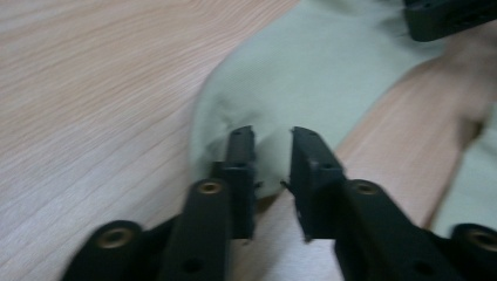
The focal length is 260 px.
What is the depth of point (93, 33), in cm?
12.9
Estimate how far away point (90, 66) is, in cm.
12.3
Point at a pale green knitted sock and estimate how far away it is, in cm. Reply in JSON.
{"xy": [304, 77], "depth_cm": 14.2}
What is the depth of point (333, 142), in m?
0.131
